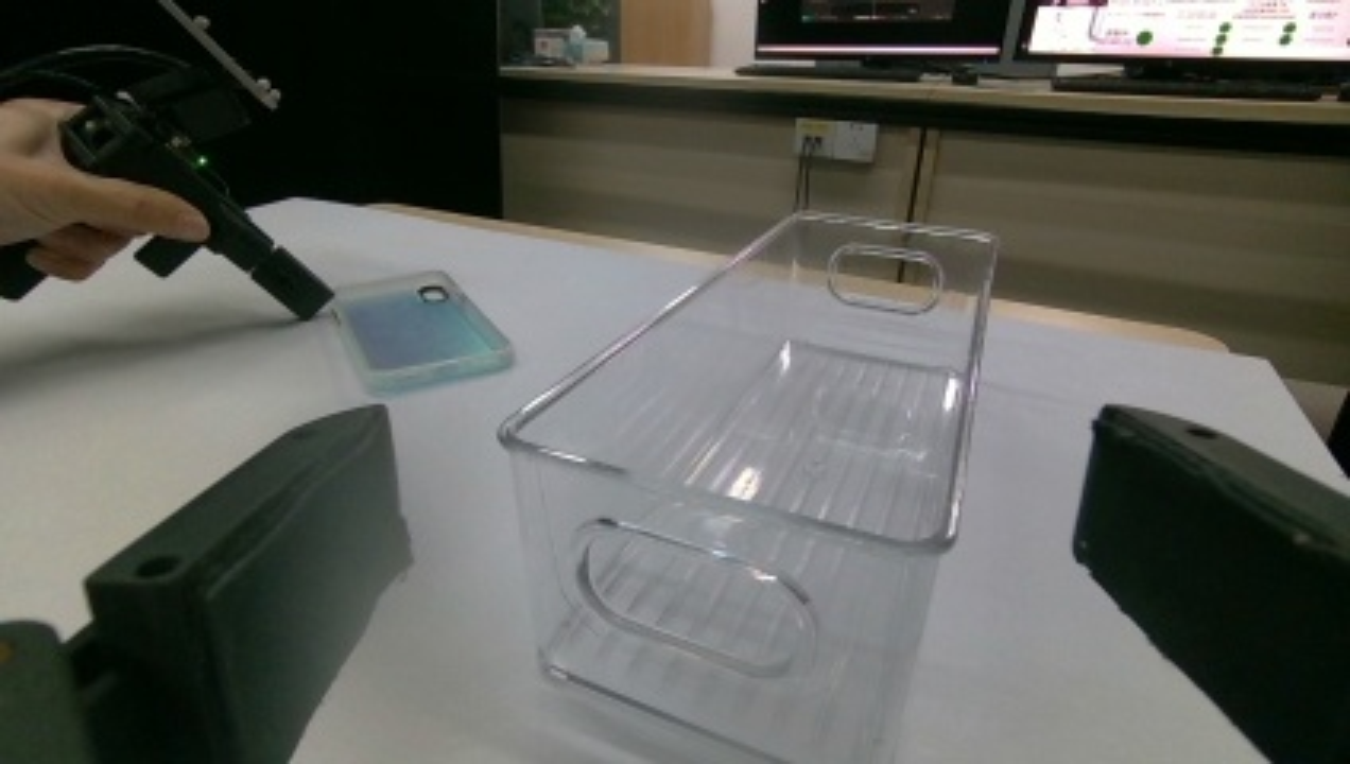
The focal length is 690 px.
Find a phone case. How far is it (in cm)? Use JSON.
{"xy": [425, 342], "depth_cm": 37.8}
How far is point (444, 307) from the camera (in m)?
0.424
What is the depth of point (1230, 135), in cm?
93.9
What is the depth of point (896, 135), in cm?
141.8
